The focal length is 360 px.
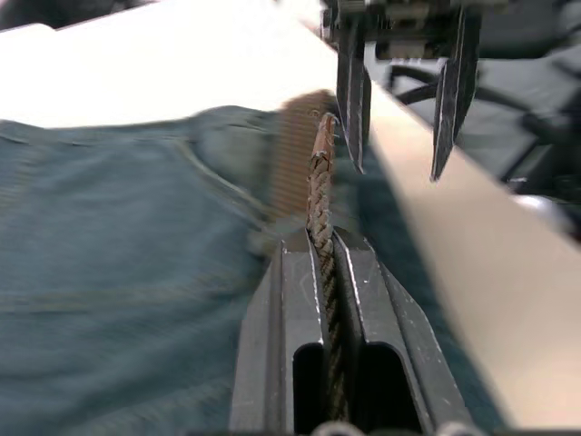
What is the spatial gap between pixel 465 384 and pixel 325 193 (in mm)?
101

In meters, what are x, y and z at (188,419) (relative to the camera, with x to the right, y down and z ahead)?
(-0.043, 0.085, 0.149)

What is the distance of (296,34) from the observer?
371mm

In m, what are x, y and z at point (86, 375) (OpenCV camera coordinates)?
(-0.096, 0.075, 0.168)

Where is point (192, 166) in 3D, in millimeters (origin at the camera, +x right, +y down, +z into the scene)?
(-70, -36, 260)

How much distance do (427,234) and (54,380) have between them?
0.197 m

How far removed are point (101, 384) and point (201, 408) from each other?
5.1 cm

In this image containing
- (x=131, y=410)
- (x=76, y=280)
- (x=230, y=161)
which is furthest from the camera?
(x=230, y=161)

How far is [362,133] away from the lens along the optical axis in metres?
0.180

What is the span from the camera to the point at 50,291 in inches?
7.99

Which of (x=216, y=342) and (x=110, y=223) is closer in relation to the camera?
(x=216, y=342)

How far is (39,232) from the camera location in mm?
234

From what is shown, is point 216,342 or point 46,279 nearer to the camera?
point 216,342

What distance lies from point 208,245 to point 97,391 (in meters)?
0.090

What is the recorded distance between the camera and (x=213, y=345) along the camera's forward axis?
170mm

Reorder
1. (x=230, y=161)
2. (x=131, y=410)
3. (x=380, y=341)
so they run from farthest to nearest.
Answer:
(x=230, y=161) → (x=131, y=410) → (x=380, y=341)

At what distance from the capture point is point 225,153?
0.841 feet

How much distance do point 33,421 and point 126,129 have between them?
22.4cm

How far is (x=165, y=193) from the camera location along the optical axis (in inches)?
9.80

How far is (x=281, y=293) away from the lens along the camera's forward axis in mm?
67

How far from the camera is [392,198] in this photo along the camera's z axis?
0.205 m

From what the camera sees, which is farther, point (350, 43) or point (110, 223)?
point (110, 223)

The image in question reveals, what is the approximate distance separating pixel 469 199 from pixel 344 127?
0.268 ft
